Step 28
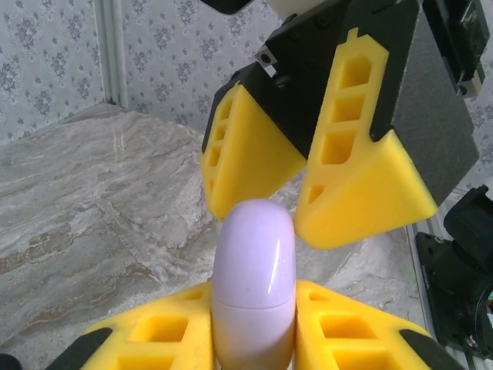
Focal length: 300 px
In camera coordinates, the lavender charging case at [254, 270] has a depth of 6.6 cm.
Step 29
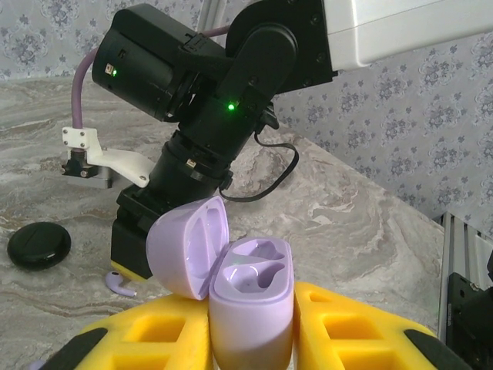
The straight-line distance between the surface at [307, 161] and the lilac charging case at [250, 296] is 56.3 cm.
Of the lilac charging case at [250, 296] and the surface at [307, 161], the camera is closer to the lilac charging case at [250, 296].
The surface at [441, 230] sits 59.4 cm from the camera.
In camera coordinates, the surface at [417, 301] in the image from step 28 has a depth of 40.2 cm.
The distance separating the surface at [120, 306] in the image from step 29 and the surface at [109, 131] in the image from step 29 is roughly 28.7 cm.
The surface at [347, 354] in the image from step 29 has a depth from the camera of 5.6 cm.
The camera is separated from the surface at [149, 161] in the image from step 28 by 56.2 cm.
